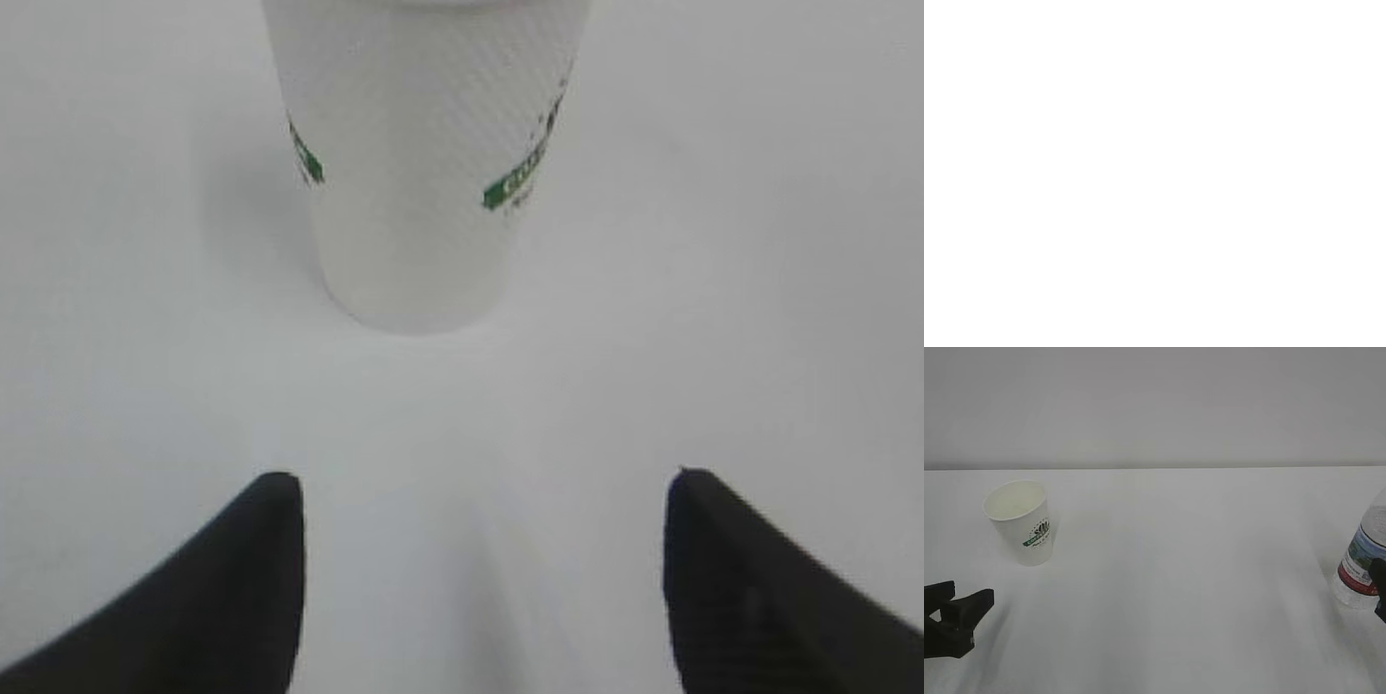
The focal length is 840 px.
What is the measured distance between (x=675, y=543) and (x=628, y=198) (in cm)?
19.4

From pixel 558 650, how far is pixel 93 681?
0.428ft

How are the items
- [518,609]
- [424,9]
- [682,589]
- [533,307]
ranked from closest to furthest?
[682,589] → [424,9] → [518,609] → [533,307]

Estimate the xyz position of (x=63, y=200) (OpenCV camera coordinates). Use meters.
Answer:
(-0.126, -0.047, 0.267)

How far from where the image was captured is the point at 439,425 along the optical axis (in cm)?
22.2

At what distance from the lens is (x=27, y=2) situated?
341 mm

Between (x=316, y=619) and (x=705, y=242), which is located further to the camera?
(x=705, y=242)

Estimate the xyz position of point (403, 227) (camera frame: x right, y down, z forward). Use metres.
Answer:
(-0.014, -0.029, 0.203)

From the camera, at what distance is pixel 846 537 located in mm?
208

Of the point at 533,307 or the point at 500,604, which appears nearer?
the point at 500,604

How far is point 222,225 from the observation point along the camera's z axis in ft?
0.870

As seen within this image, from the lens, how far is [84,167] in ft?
0.910

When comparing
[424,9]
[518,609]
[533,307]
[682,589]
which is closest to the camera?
[682,589]

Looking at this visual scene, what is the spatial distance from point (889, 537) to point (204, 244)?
20.7 centimetres

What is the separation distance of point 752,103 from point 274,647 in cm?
30.0

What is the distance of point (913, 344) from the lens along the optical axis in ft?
0.828

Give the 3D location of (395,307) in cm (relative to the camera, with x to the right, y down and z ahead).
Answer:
(-1.9, -1.1, 23.2)

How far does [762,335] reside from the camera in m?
0.250

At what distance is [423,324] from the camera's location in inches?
9.34

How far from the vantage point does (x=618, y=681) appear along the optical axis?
181 mm

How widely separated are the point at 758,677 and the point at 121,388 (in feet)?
0.596

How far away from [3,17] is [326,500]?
10.14 inches
